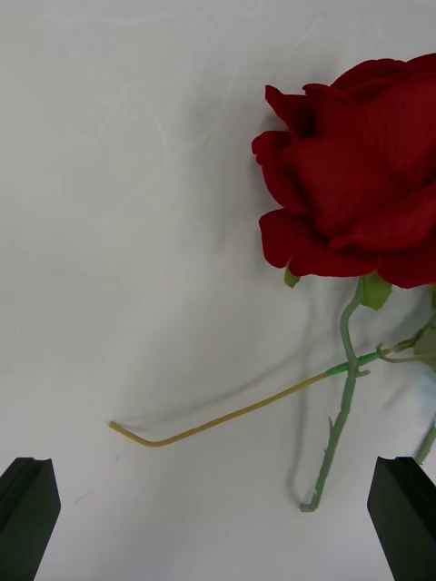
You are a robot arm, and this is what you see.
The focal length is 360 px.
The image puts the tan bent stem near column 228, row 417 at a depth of 231 millimeters.
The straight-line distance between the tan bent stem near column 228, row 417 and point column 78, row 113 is 189 millimeters.
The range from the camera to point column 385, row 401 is 249 millimeters.
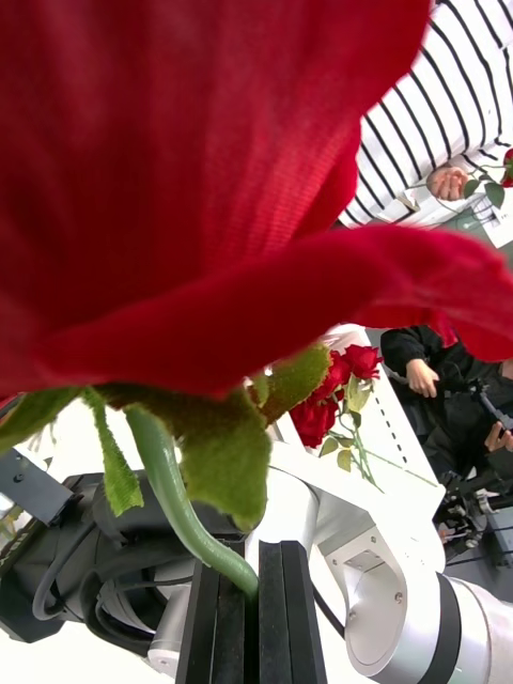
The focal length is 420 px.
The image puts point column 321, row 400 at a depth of 685 millimeters.
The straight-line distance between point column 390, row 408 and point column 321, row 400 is 219 millimeters.
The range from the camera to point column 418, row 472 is 809 millimeters.
